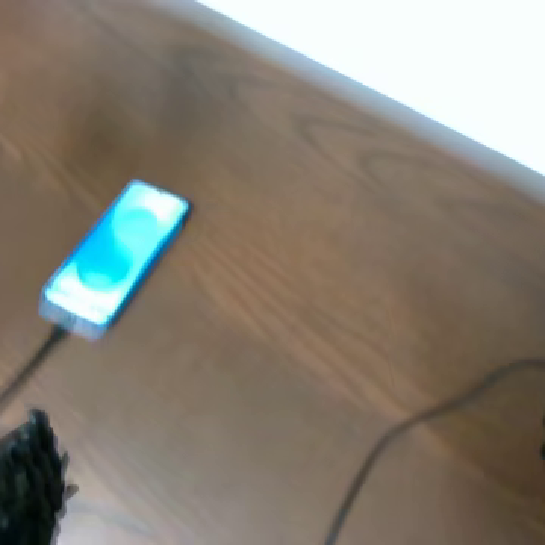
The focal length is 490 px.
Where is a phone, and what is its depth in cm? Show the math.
Location: (94, 282)
Edge pixels: (62, 326), (161, 189)
Size in pixels = √((161 − 62)² + (326 − 189)²) = 169 px
True size ≈ 17.2 cm
Distance = focal length × true size ÷ size in pixels = 490 × 17.2 ÷ 169 = 49.9 cm
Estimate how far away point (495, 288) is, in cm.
49.7
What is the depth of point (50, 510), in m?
0.09
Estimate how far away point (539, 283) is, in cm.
50.2
